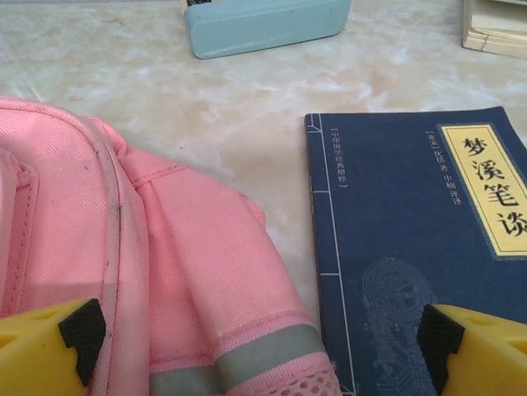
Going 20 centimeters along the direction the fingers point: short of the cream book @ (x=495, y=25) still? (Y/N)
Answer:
Y
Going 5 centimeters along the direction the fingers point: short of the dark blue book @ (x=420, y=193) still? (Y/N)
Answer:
Y
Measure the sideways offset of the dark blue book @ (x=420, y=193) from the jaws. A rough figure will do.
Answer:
9 centimeters to the right
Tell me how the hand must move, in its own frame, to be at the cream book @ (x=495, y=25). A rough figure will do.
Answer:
20 centimeters to the right; 9 centimeters up; 24 centimeters forward
